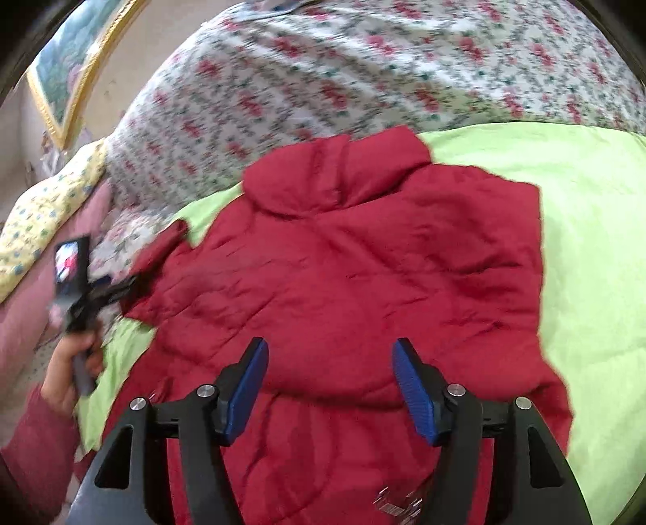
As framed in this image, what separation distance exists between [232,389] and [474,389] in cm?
12.5

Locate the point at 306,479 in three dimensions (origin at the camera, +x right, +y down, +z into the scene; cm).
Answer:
(-1.4, 13.9, 12.9)

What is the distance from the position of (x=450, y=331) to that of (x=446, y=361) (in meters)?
0.021

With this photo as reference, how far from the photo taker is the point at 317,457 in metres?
0.138

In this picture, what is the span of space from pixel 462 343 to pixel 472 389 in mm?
30

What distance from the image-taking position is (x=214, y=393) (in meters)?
0.071

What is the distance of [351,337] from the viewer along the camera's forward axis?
0.536 feet

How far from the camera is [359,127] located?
0.354 meters

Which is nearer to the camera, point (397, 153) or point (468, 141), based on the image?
point (397, 153)

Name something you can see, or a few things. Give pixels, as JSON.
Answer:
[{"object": "red jacket", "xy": [363, 274]}, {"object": "lime-green sheet", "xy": [586, 242]}]

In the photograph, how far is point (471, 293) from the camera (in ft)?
0.478

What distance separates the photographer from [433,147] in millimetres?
308

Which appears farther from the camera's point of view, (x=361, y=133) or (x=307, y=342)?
(x=361, y=133)

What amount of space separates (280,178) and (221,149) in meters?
0.220

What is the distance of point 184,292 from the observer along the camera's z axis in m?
0.287

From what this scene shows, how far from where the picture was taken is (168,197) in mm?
547

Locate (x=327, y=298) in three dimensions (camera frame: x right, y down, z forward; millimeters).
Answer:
(0, 16, 187)
